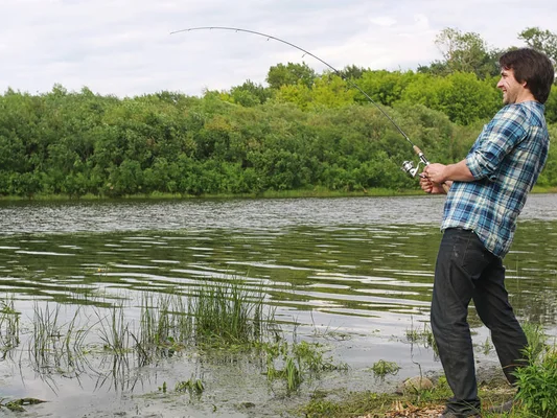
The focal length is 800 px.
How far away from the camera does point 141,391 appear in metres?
6.60

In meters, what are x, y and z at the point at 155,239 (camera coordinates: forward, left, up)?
(22.40, 3.43, -0.86)

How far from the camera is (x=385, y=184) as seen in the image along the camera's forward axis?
213ft

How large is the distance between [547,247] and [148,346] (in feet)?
49.1

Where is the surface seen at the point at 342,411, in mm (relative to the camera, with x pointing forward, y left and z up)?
(5809, -461, -1461)

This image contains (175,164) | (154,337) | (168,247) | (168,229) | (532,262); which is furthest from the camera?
(175,164)

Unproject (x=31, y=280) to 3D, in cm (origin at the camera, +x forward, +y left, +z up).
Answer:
(1358, 415, -121)

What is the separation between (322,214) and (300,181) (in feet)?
86.4

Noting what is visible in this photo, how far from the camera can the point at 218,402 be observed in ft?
20.4

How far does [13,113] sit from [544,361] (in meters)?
57.3

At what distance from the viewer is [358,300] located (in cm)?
1146

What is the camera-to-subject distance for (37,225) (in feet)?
93.0

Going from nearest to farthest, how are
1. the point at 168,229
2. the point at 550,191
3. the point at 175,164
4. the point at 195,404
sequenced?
the point at 195,404, the point at 168,229, the point at 175,164, the point at 550,191

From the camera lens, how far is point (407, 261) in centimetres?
1682

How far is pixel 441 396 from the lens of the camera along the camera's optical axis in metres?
5.93

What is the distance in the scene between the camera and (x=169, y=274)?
14.5 meters

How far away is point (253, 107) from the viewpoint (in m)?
75.1

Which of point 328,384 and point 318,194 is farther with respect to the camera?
point 318,194

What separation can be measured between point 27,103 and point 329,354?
57.2m

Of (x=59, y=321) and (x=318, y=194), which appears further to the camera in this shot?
(x=318, y=194)

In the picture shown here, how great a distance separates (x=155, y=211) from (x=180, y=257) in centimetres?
2053

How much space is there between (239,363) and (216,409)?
4.63 feet

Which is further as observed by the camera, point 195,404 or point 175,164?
point 175,164
